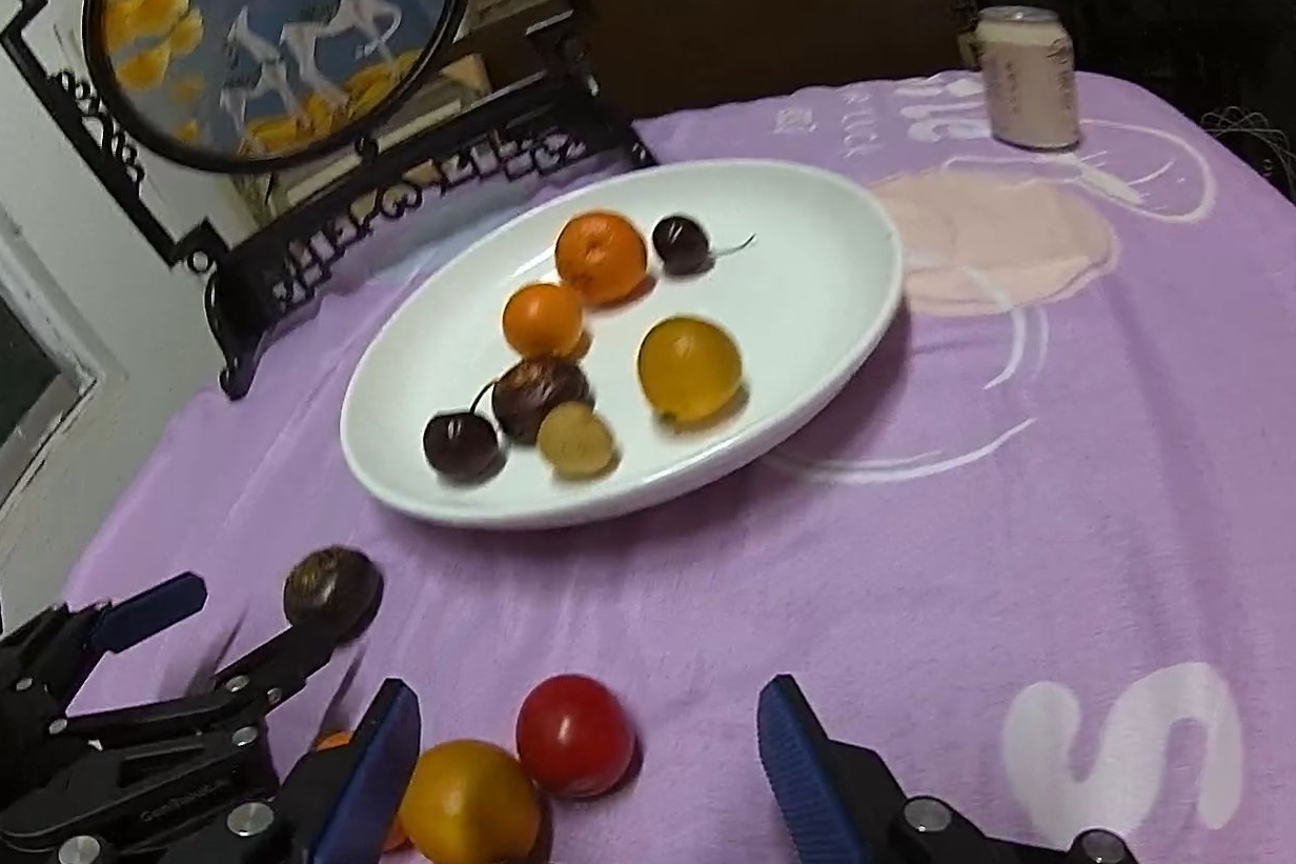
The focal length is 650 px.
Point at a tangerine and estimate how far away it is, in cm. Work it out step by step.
Pixel: (546, 314)
Edge pixels: (502, 320), (583, 320)
Apparent size = 583 - 502 = 81 px
True size: about 3.6 cm
Distance = focal length * true size / apparent size = 650 * 3.6 / 81 = 28.9 cm
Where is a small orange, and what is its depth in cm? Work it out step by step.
Pixel: (599, 247)
Edge pixels: (555, 258), (647, 258)
Apparent size = 647 - 555 = 92 px
True size: about 4.3 cm
Distance = focal length * true size / apparent size = 650 * 4.3 / 92 = 30.4 cm
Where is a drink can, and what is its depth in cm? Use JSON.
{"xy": [1031, 100], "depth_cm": 26.0}
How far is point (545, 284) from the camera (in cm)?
28.0
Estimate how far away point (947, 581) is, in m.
0.160
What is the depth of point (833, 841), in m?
0.079
